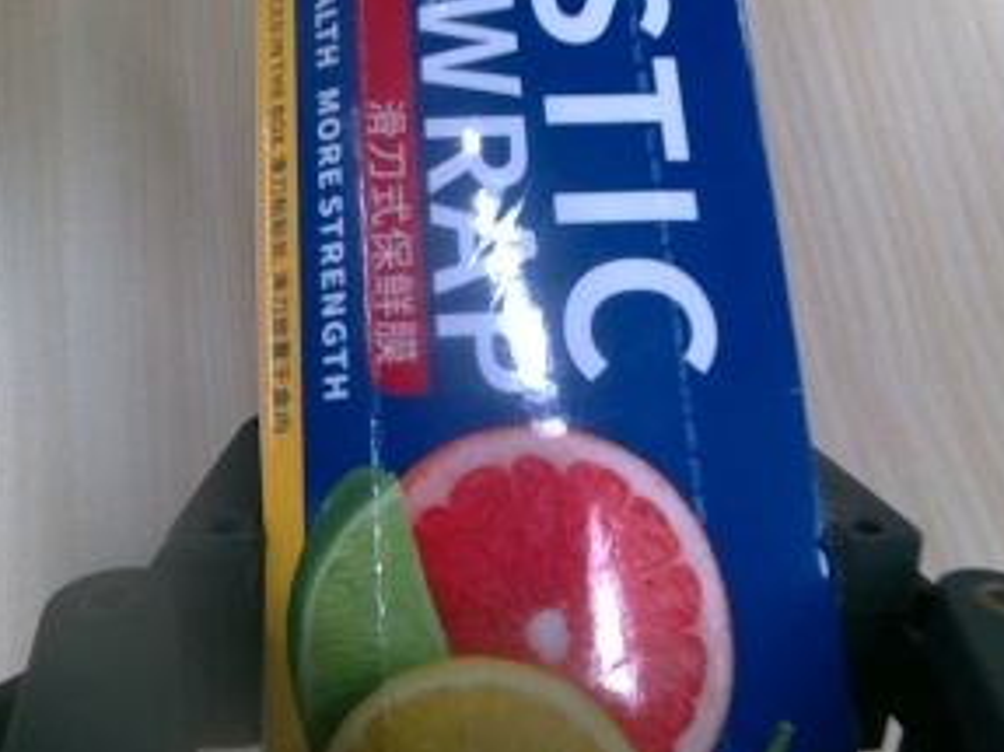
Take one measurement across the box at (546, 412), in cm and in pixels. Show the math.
True size ≈ 4.4 cm
Edge pixels: (262, 416), (801, 409)
Size in pixels = √((801 - 262)² + (416 - 409)²) = 539 px
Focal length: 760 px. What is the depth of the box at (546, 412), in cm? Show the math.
Depth = focal length · true size / size in pixels = 760 · 4.4 / 539 = 6.2 cm
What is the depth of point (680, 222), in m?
0.06
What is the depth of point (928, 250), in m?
0.19
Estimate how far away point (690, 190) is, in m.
0.06
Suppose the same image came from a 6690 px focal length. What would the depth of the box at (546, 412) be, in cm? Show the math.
Depth = focal length · true size / size in pixels = 6690 · 4.4 / 539 = 54.6 cm
